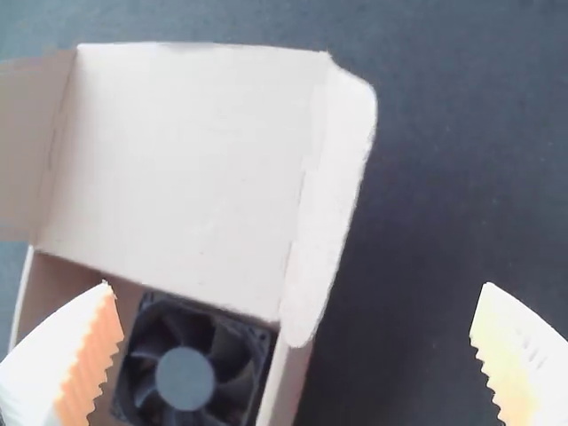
In camera coordinates, the point at (414,385) has a depth of 11.5 inches.
In camera coordinates, the point at (495,263) has a depth of 11.9 inches.
In camera coordinates, the point at (393,267) has a depth of 12.4 inches.
In camera coordinates, the point at (133,269) has a depth of 9.6 inches.
In camera coordinates, the point at (145,108) has a depth of 9.7 inches.
